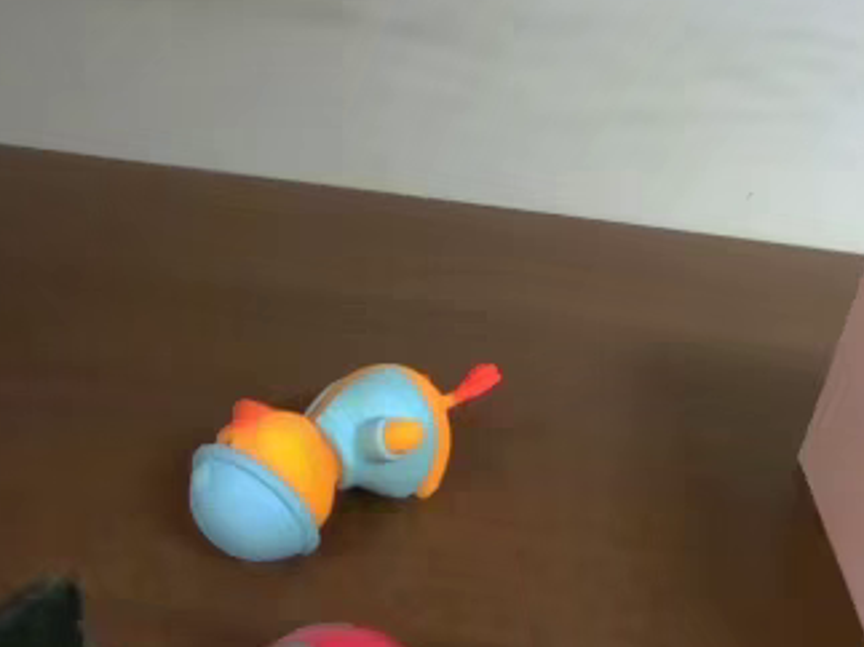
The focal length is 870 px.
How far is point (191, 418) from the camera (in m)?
0.387
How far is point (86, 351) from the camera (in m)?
0.423
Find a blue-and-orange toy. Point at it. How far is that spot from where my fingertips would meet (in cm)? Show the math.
Where the fingertips would meet: pixel (506, 620), depth ~ 9.5 cm
Blue-and-orange toy: pixel (367, 442), depth ~ 32.9 cm
Ahead = object depth - fingertip depth = 32.9 - 9.5 = 23.4 cm
Right of the fingertips ~ -5.5 cm
Down from the fingertips ~ 1.5 cm
Total distance = sqrt(ahead**2 + right**2 + down**2) = sqrt(23.4**2 + (-5.5)**2 + 1.5**2) = 24.1 cm
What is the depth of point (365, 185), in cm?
63.4
